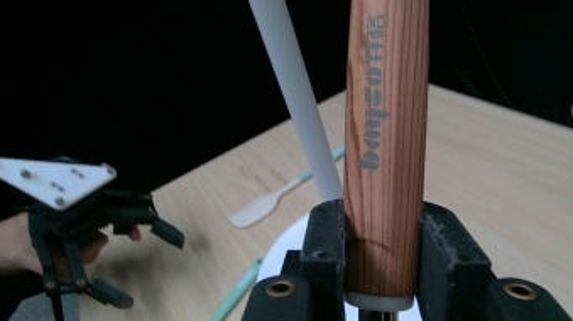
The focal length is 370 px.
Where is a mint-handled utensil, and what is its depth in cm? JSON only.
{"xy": [254, 212], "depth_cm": 47.7}
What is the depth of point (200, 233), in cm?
47.0
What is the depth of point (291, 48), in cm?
21.4
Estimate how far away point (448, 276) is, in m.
0.070
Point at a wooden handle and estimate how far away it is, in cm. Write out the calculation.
Pixel: (386, 95)
Edge pixels: (348, 153), (424, 156)
Apparent size = √((424 - 348)² + (156 - 153)²) = 76 px
True size ≈ 1.8 cm
Depth = focal length · true size / apparent size = 370 · 1.8 / 76 = 8.8 cm
